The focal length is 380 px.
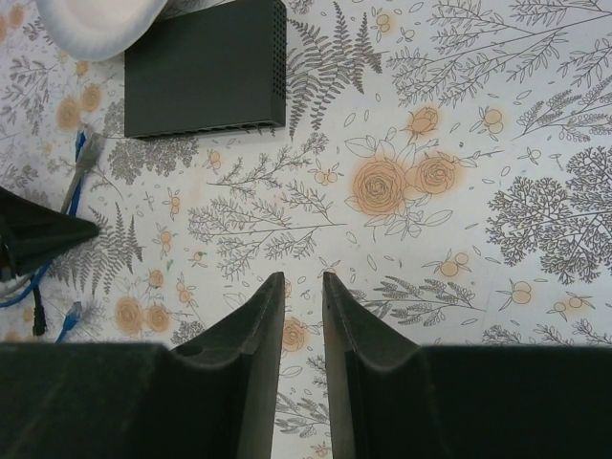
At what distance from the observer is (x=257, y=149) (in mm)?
321

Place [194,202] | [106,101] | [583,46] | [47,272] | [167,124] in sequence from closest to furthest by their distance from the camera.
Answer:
[583,46] < [167,124] < [194,202] < [106,101] < [47,272]

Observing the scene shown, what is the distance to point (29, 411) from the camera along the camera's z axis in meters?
0.030

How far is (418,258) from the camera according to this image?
270 millimetres

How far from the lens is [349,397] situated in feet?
0.227

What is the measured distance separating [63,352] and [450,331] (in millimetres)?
267

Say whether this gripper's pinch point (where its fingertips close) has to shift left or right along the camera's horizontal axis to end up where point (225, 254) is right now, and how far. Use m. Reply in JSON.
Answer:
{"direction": "left", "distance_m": 0.071}

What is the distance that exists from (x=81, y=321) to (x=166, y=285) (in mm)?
137

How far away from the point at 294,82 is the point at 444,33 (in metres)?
0.117

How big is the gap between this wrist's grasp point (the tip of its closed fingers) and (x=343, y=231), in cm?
14.8

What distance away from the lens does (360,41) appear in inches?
11.16

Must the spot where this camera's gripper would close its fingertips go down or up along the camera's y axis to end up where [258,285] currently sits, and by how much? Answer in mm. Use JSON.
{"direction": "down", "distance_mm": 25}

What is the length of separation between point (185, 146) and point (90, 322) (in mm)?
228

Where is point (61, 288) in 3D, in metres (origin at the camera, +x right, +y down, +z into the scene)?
(-0.284, 0.063, 0.431)

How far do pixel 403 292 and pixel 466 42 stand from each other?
179 millimetres

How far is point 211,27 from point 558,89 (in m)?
0.261

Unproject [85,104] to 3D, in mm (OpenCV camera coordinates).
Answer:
(-242, -142, 408)

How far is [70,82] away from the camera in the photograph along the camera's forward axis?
418 mm

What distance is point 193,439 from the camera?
0.158 ft

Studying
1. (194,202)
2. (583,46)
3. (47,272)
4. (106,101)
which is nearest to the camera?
(583,46)

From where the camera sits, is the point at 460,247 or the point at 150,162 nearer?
the point at 460,247

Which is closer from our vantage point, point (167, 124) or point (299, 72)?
point (299, 72)

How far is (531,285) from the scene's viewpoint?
24.2 cm

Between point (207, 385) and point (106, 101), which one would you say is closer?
point (207, 385)

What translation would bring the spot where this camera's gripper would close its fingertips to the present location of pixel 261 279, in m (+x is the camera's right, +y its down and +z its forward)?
(-0.037, 0.020, 0.174)

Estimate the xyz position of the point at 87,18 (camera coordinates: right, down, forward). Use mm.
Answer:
(-216, -212, 366)

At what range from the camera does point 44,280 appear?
444 millimetres
